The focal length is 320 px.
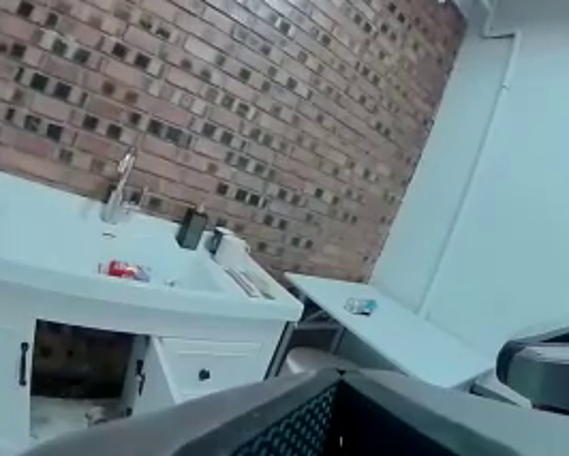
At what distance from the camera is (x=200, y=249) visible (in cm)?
118.1

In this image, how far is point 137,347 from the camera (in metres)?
0.881

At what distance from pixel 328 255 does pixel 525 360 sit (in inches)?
59.50

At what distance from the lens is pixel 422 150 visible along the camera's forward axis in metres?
1.738

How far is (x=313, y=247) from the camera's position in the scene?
156.3 centimetres

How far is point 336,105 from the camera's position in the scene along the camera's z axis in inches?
54.16

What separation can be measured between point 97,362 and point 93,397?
173mm

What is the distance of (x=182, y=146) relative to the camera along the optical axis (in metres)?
1.126

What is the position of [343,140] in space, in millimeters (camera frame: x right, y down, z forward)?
(267, -410, 1449)

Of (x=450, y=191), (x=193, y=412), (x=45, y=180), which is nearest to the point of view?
(x=193, y=412)

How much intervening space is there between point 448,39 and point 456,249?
124.9 cm

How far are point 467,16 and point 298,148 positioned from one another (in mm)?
1488

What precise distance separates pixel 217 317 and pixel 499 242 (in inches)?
49.09

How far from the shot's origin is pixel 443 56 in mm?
1601

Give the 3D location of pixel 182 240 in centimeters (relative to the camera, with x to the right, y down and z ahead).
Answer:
(-35.5, 4.5, 113.0)

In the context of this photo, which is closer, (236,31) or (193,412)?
(193,412)

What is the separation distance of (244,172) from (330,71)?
0.575 metres

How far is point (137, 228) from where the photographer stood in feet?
3.520

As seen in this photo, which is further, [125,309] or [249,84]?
[249,84]

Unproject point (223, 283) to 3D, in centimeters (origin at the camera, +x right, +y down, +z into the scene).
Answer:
(-18.1, 16.4, 95.7)

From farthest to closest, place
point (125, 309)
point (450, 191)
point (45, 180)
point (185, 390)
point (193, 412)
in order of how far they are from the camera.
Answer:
point (450, 191) → point (45, 180) → point (185, 390) → point (125, 309) → point (193, 412)

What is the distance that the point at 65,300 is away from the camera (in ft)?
2.111

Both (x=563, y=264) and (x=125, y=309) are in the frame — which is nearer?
(x=125, y=309)
